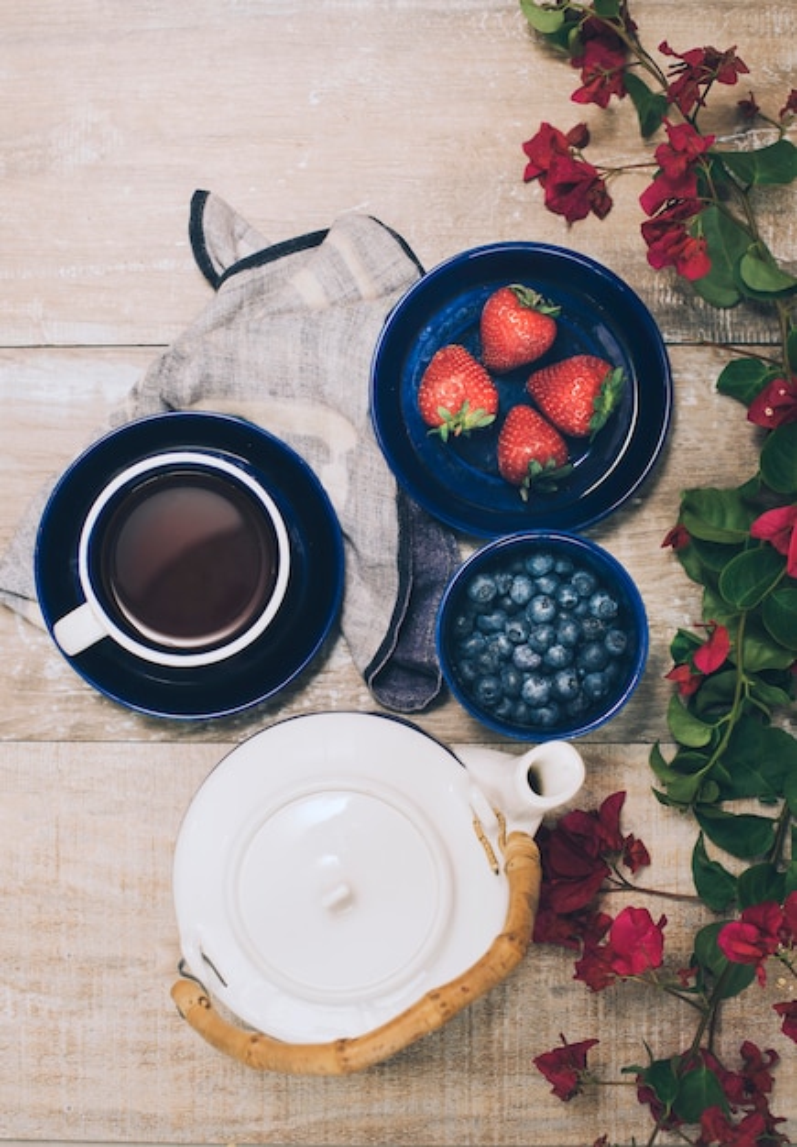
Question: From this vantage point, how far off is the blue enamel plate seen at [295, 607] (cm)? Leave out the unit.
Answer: 86.5

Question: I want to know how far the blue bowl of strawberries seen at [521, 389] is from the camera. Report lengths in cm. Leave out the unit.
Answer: 88.7

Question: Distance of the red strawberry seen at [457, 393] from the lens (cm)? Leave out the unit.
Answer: 87.0

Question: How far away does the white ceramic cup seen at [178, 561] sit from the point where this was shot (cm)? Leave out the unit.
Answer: 85.7

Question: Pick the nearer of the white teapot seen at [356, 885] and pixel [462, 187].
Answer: white teapot seen at [356, 885]

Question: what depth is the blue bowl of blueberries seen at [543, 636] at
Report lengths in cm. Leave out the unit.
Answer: 84.5

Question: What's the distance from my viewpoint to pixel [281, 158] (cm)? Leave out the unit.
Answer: 90.3

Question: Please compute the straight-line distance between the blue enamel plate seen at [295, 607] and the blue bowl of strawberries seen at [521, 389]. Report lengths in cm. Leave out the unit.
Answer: 15.6

